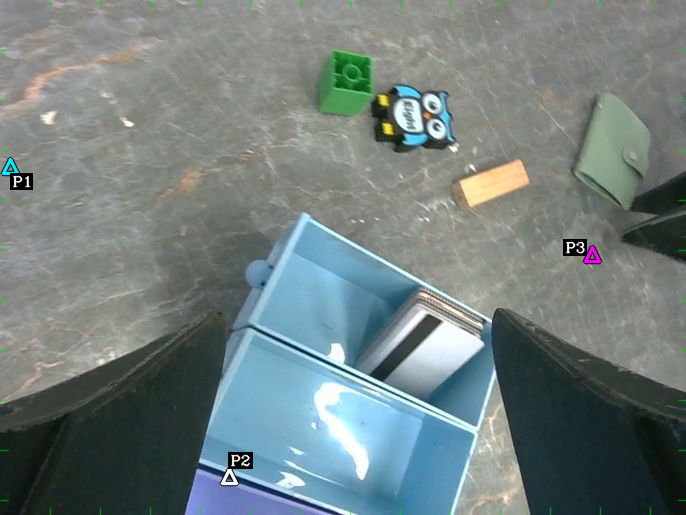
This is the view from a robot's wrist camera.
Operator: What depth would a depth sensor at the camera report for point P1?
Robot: About 30.4 centimeters.
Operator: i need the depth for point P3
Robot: About 45.4 centimeters.
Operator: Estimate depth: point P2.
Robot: About 25.1 centimeters.
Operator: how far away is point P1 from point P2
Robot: About 23.9 centimeters.
